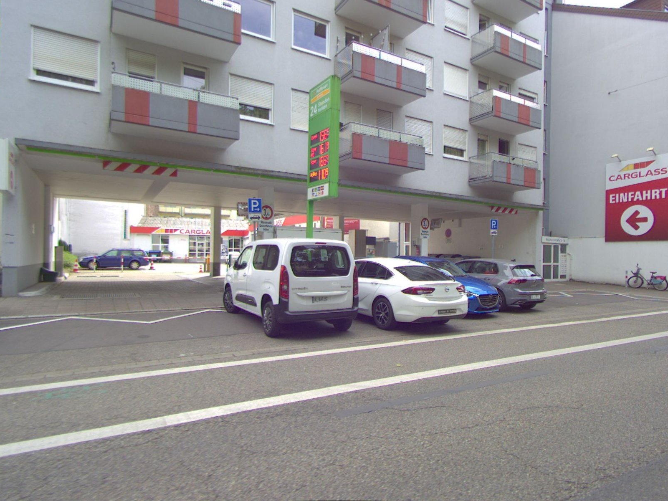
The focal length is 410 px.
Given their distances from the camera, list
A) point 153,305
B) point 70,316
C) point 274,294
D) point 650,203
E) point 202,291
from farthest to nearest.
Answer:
point 650,203, point 202,291, point 153,305, point 70,316, point 274,294

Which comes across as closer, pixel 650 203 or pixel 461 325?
pixel 461 325

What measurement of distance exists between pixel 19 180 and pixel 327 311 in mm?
10109

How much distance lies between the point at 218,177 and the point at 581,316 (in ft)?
39.5

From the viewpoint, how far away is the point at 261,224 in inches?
608

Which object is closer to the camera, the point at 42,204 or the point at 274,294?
the point at 274,294

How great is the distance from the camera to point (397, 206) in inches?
896

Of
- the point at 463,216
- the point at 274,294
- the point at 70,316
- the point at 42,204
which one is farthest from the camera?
the point at 463,216

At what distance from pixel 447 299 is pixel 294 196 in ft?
40.0

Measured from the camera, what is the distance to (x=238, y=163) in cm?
1344

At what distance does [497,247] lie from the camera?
24190 millimetres

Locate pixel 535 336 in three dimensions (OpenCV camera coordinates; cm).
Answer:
(384, 157, 772)

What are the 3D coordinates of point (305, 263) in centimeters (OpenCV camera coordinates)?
(-53, 23, 772)

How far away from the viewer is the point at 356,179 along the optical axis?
1574 cm

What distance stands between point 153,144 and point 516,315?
1147 centimetres

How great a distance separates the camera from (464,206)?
21743 millimetres

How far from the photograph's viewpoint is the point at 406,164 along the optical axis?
1632cm

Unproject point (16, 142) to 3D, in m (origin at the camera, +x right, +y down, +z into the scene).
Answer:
(-8.26, -2.71, 10.92)

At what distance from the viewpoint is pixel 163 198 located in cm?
2088

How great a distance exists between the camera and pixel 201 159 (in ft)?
42.2

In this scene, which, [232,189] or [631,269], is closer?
[232,189]

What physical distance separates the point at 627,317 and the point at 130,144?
47.4ft

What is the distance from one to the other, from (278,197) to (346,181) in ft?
16.8
